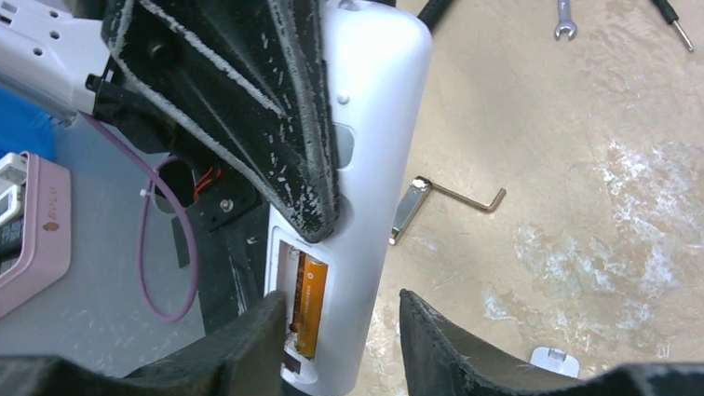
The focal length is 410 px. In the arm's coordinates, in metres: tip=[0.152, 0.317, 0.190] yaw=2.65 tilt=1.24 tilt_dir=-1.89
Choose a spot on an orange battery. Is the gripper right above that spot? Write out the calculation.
Orange battery: at (316, 269)
Spot straight below the gripper: (342, 300)
Offset right in the image ≈ 0.001 m
Offset up in the image ≈ 0.006 m
Image right, in the arm's axes = (cos(yaw), sin(yaw)) = (cos(2.65), sin(2.65)) = (-0.882, 0.472)
Image up, in the arm's axes = (-sin(yaw), cos(yaw)) = (-0.472, -0.882)
Move = offset right · image right + offset up · image up = 0.001 · (-0.882, 0.472) + 0.006 · (-0.472, -0.882) = (-0.004, -0.005) m
New position = tip + move = (0.152, 0.317) + (-0.004, -0.005) = (0.148, 0.312) m
Length of the move = √((-0.004)² + (-0.005)²) = 0.006 m
Lined up (within 0.02 m)? 0.006 < 0.02, so yes
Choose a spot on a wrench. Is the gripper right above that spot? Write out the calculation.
Wrench: at (565, 25)
Spot straight below the gripper: (342, 300)
Offset right in the image ≈ 0.119 m
Offset up in the image ≈ 0.243 m
Image right, in the arm's axes = (cos(yaw), sin(yaw)) = (cos(2.65), sin(2.65)) = (-0.882, 0.472)
Image up, in the arm's axes = (-sin(yaw), cos(yaw)) = (-0.472, -0.882)
Move = offset right · image right + offset up · image up = 0.119 · (-0.882, 0.472) + 0.243 · (-0.472, -0.882) = (-0.220, -0.158) m
New position = tip + move = (0.152, 0.317) + (-0.220, -0.158) = (-0.068, 0.159) m
Length of the move = √((-0.220)² + (-0.158)²) = 0.271 m
Lined up (within 0.02 m)? 0.271 ≥ 0.02, so no
